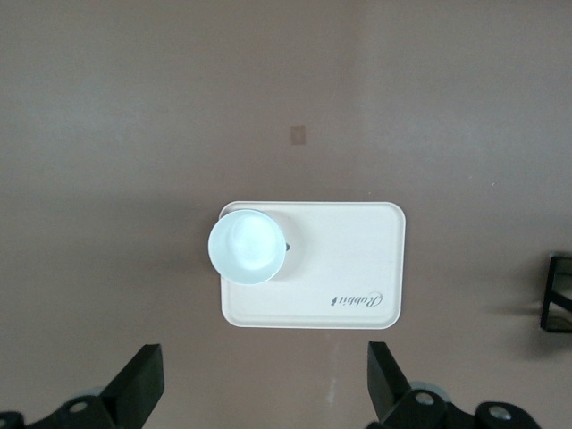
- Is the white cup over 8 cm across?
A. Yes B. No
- A. Yes
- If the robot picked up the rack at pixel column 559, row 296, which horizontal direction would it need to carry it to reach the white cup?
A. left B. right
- A. left
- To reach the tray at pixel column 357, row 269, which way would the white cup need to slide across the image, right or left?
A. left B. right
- B. right
